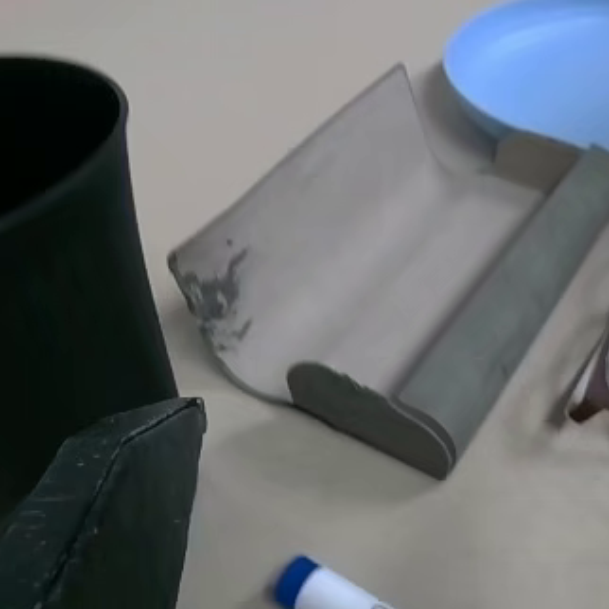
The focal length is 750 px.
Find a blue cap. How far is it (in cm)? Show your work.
Position in the image: (295, 574)
Endpoints: (282, 603), (306, 559)
Size in the image = √((306 − 282)² + (603 − 559)²) = 50 px
Real size ≈ 1.2 cm
Distance from the camera = focal length × real size / size in the image = 750 × 1.2 / 50 = 18.0 cm
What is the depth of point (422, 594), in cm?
18.6
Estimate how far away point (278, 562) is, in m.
0.194
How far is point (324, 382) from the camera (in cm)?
21.1
